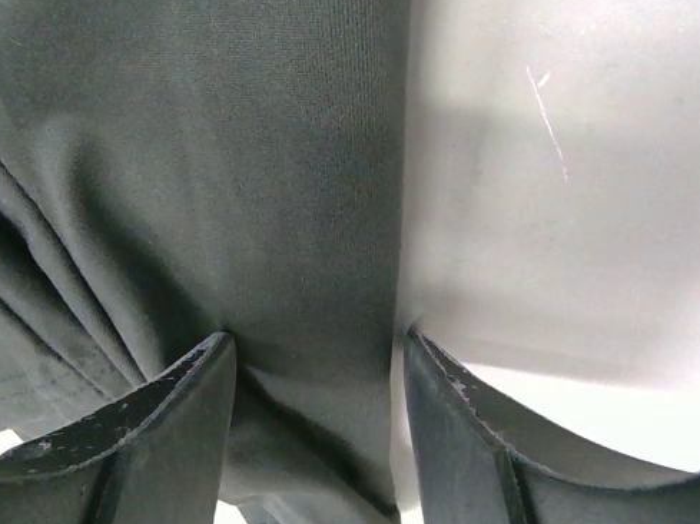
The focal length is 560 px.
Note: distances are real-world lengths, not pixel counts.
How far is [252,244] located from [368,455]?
0.256 ft

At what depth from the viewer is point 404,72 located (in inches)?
3.74

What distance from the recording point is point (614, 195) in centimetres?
10.8

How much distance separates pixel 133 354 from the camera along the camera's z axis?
137mm

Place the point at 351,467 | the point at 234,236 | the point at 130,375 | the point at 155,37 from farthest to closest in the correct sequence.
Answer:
the point at 351,467 → the point at 130,375 → the point at 234,236 → the point at 155,37

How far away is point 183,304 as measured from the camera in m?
0.134

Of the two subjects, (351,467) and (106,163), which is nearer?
(106,163)

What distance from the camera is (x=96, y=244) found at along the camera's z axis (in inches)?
4.89

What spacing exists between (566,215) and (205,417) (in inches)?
3.25

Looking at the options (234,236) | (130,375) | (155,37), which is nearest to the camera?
(155,37)

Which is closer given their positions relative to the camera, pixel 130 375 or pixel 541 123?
pixel 541 123

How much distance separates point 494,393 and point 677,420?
2.76 inches

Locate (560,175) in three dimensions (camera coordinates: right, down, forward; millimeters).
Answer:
(40, -16, 108)

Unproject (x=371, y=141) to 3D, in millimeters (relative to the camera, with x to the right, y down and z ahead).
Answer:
(4, -22, 102)

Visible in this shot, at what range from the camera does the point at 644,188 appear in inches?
4.14

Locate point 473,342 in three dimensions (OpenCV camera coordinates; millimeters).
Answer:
(31, 20, 142)

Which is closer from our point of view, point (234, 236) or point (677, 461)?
point (234, 236)

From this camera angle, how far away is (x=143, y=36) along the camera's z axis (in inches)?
3.87

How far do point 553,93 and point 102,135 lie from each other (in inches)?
3.40

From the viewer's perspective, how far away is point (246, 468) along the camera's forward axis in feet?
0.491

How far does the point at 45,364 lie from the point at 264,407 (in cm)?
5.9

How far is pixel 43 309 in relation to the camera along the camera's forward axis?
0.451 feet
